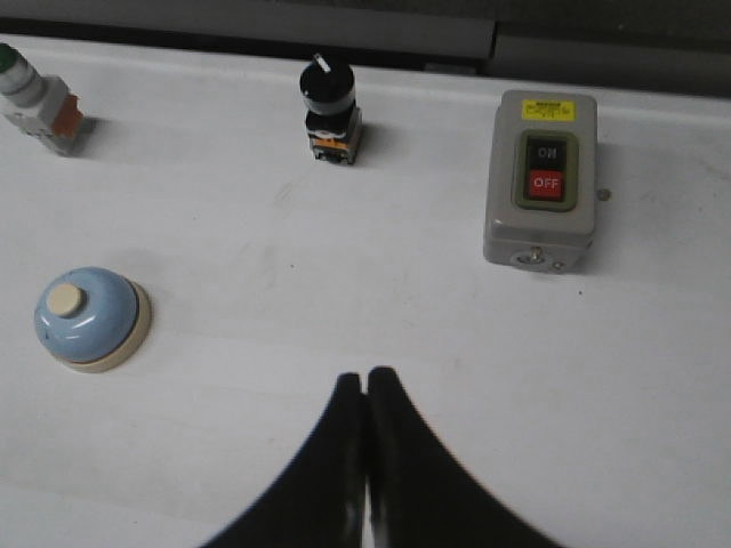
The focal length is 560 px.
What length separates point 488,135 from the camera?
406 mm

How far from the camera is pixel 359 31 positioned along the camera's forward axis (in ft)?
1.398

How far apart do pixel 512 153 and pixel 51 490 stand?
1.069 feet

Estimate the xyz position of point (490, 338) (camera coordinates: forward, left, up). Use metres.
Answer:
(0.339, -0.077, -0.047)

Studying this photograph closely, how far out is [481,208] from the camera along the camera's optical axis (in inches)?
14.96

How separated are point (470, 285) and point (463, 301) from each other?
0.039 feet

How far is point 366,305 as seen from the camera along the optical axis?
0.355m

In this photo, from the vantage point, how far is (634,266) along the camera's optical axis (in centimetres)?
35.2

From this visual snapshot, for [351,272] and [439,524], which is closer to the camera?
[439,524]

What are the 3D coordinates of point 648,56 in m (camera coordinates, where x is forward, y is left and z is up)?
(0.390, -0.197, 0.140)

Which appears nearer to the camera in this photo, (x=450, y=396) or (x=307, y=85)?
(x=450, y=396)

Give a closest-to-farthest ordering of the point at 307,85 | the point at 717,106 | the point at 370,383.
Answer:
1. the point at 370,383
2. the point at 307,85
3. the point at 717,106

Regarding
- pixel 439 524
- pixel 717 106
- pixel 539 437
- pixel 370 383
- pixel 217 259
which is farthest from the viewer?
pixel 717 106

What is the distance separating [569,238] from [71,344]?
0.945 feet

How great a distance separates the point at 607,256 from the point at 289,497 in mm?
331

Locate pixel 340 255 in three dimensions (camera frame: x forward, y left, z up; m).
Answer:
(0.372, 0.014, 0.004)

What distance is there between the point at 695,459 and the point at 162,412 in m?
0.296

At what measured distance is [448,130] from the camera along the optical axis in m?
0.410

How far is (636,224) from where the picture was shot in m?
0.365

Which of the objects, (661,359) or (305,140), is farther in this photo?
(305,140)

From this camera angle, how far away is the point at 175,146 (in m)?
0.422

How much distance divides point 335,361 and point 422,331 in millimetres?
56

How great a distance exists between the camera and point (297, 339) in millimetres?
348
